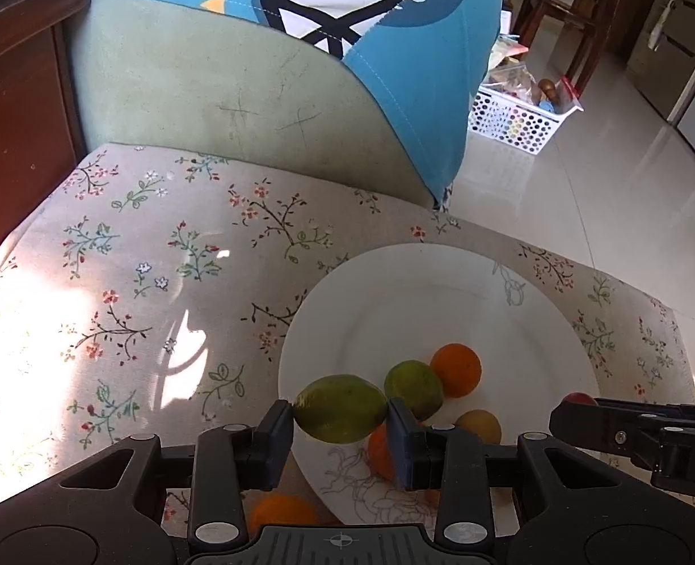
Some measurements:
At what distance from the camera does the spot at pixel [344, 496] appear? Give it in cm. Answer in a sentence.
The spot at pixel [344, 496] sits 18.2 centimeters from the camera.
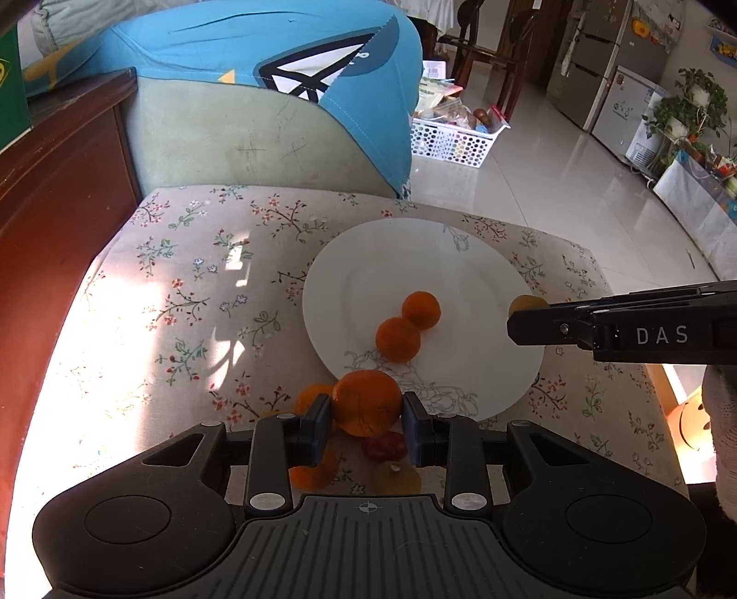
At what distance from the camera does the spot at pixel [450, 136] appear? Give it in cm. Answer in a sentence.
The spot at pixel [450, 136] sits 108.3 centimeters from the camera.
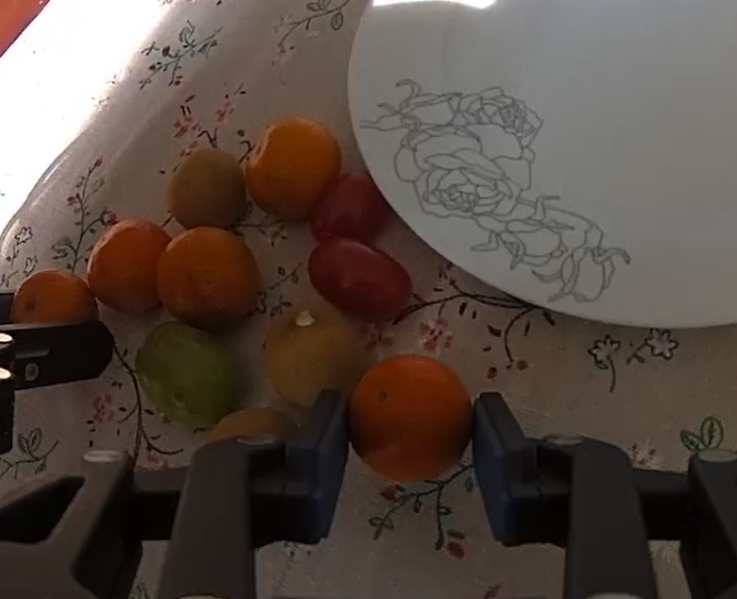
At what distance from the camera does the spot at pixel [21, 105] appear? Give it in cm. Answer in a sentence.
The spot at pixel [21, 105] sits 31.9 centimeters from the camera.
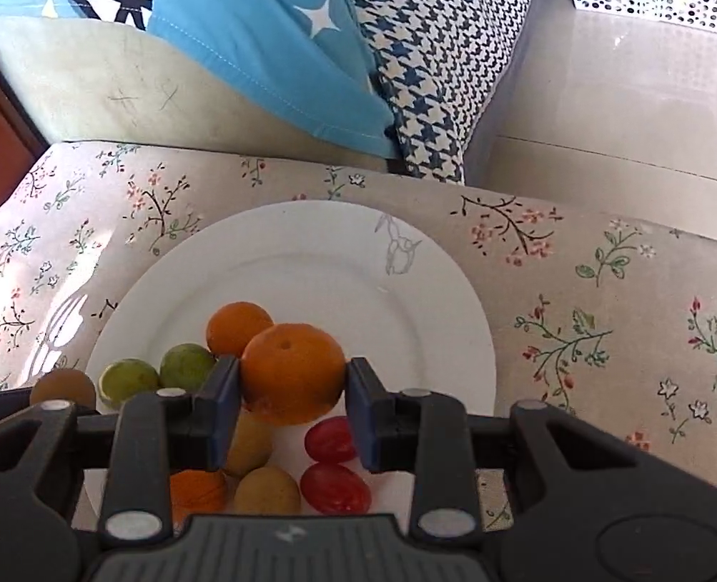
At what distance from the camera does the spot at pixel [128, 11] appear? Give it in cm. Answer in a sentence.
The spot at pixel [128, 11] sits 25.6 centimeters from the camera.
